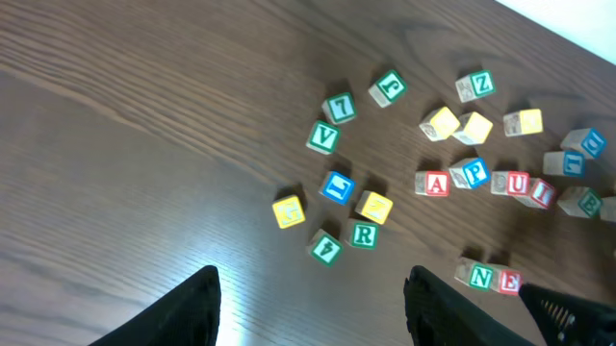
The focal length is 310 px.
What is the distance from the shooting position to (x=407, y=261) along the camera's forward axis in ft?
1.33

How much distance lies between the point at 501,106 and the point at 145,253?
19.54 inches

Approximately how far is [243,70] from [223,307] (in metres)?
0.29

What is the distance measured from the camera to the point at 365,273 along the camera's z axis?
0.40 metres

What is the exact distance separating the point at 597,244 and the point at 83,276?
679 mm

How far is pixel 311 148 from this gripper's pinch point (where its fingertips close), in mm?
290

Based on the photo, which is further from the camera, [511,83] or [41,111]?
[511,83]

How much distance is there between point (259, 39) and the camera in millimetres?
384

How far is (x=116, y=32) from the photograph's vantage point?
36.3cm

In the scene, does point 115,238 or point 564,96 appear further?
point 564,96

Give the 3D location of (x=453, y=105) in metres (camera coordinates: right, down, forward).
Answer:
(0.192, -0.091, 0.416)

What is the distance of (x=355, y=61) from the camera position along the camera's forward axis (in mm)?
399

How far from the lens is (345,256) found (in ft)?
1.30

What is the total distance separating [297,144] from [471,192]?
24.1cm

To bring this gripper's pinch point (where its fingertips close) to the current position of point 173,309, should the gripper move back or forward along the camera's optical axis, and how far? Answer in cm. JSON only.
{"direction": "back", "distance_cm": 2.9}

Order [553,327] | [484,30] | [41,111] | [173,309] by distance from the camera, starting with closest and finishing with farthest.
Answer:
[173,309], [553,327], [41,111], [484,30]

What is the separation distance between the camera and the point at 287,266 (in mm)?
388

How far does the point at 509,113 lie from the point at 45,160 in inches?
22.58

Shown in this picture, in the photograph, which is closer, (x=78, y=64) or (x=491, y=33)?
(x=78, y=64)

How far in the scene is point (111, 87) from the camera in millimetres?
362

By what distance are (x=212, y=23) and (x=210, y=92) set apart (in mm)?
85

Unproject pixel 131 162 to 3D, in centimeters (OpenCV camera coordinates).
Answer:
(-20.9, -1.2, 36.4)

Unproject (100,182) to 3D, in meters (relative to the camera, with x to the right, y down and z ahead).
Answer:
(-0.243, 0.010, 0.360)

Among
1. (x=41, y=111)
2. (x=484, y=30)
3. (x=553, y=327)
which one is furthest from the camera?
(x=484, y=30)

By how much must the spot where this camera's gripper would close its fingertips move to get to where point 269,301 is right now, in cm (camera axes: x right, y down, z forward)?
(-5.0, 12.4, 29.0)

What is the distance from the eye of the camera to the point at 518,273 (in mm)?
394

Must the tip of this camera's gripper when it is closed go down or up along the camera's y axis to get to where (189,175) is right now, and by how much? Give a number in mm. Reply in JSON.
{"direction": "up", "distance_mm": 31}
